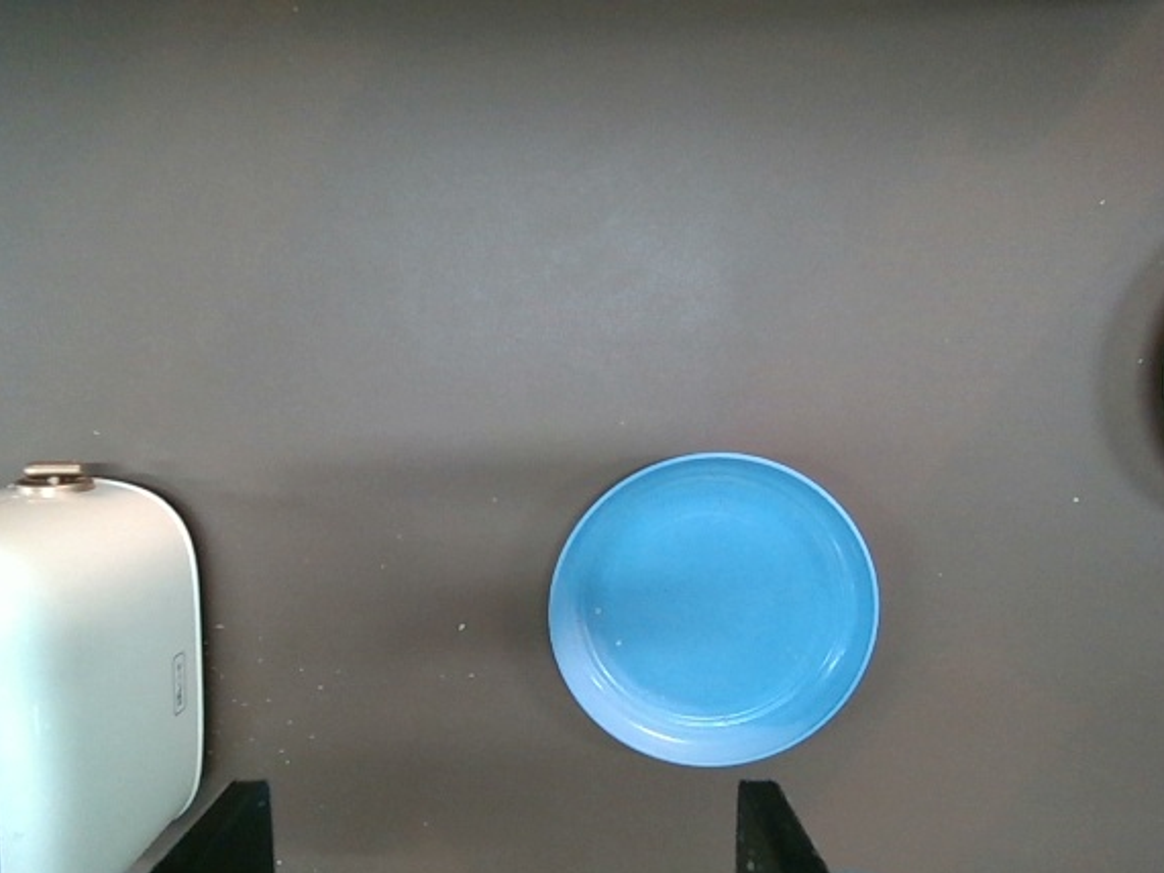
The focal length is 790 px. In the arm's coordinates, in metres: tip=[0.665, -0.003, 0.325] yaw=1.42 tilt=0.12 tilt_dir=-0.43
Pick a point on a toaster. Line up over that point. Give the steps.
Toaster: at (47, 688)
Going straight down, the gripper lands at: (558, 491)
Error right in the picture ≈ -0.227 m
Error up in the picture ≈ -0.058 m
Picture right, in the arm's axes = (cos(yaw), sin(yaw)) = (cos(1.42), sin(1.42)) = (0.150, 0.989)
Picture up, in the arm's axes = (-sin(yaw), cos(yaw)) = (-0.989, 0.150)
Move = error right · picture right + error up · picture up = -0.227 · (0.150, 0.989) + (-0.058) · (-0.989, 0.150) = (0.023, -0.233) m
Target = tip + move = (0.665, -0.003) + (0.023, -0.233) = (0.688, -0.236) m
Distance to move = √(0.023² + (-0.233)²) = 0.234 m
Already lined up (within 0.02 m)? 0.234 ≥ 0.02, so no
